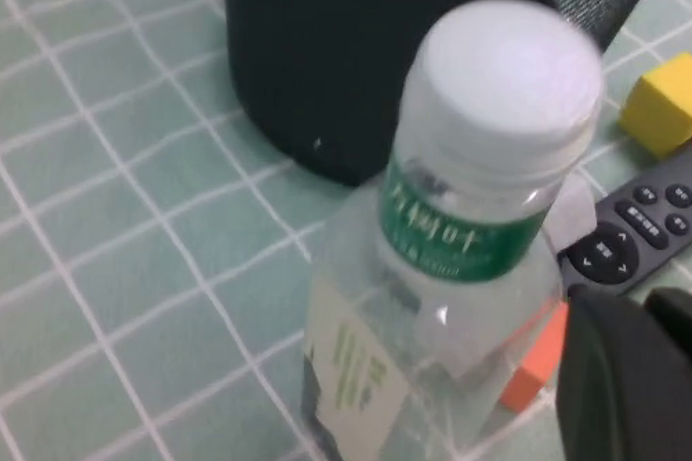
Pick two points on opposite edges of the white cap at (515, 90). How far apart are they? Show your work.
Physical size ≈ 3.8 cm
Endpoints: (405, 86), (601, 94)
Apparent size = √((601 - 405)² + (94 - 86)²) = 196 px
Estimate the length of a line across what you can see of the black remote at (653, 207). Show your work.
Physical size ≈ 3.7 cm
Endpoints: (633, 180), (683, 248)
Apparent size = √((683 - 633)² + (248 - 180)²) = 84 px
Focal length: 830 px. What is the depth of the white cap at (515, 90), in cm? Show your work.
Depth = focal length · physical size / apparent size = 830 · 3.8 / 196 = 16.1 cm
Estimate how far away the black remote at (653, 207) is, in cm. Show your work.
Depth = focal length · physical size / apparent size = 830 · 3.7 / 84 = 36.6 cm
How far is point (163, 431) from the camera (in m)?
0.33
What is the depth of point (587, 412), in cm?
10.0
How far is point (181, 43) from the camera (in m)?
0.45
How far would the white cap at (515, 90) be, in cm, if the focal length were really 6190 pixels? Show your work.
Depth = focal length · physical size / apparent size = 6190 · 3.8 / 196 = 120.0 cm
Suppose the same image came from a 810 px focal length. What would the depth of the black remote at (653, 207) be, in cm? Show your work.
Depth = focal length · physical size / apparent size = 810 · 3.7 / 84 = 35.7 cm
